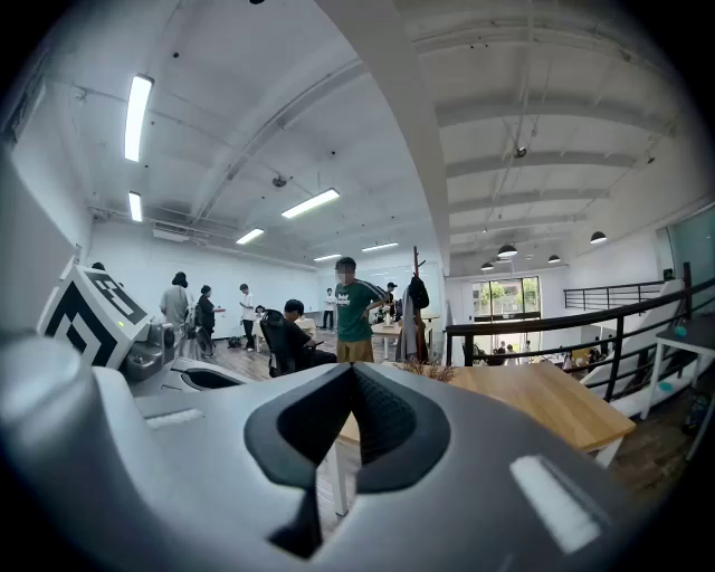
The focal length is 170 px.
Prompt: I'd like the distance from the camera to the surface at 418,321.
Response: 1.49 metres, roughly.

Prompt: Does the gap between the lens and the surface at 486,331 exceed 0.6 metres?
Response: Yes

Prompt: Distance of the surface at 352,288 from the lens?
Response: The surface at 352,288 sits about 1.81 metres away.

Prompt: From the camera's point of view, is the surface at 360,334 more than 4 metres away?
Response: No

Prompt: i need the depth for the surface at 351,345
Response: The depth is 1.79 metres.

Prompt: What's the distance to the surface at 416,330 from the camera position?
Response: It's 1.48 metres away.

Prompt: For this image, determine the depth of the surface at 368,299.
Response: Depth: 1.80 metres.

